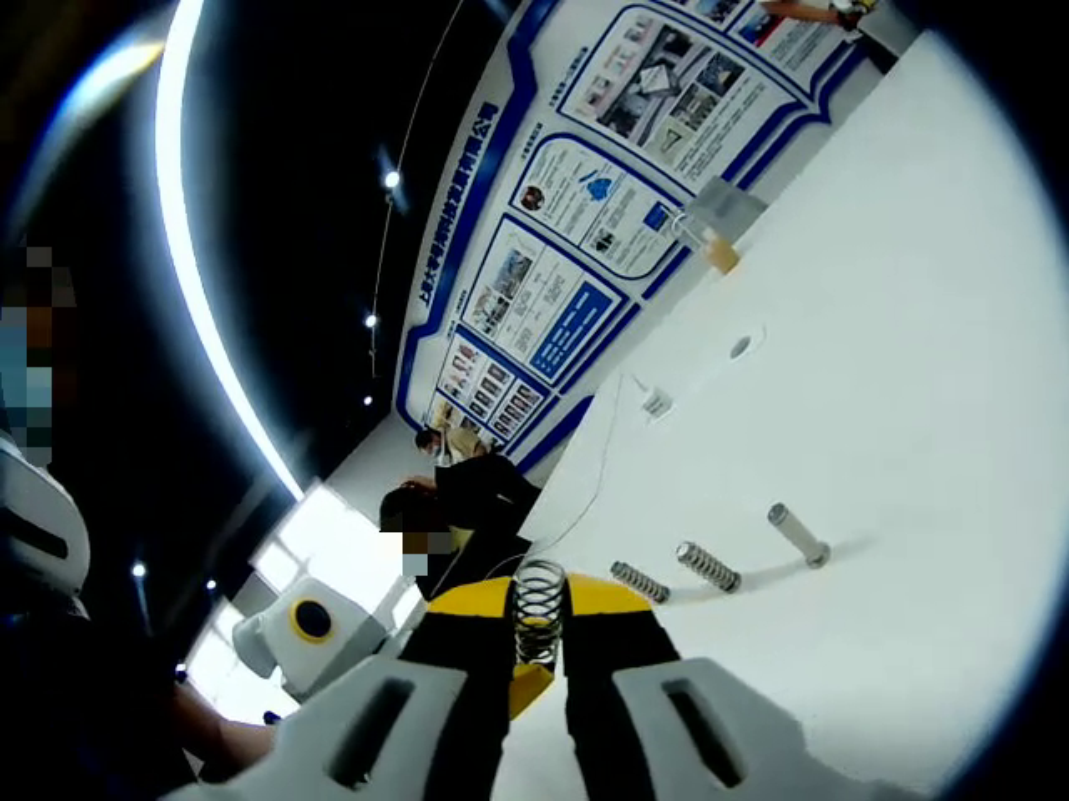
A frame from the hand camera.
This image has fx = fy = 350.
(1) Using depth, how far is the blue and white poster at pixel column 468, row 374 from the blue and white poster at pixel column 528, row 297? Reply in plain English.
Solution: I'd say 127.4 centimeters.
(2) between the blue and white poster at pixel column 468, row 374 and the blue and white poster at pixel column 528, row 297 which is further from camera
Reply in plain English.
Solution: The blue and white poster at pixel column 468, row 374 is further away.
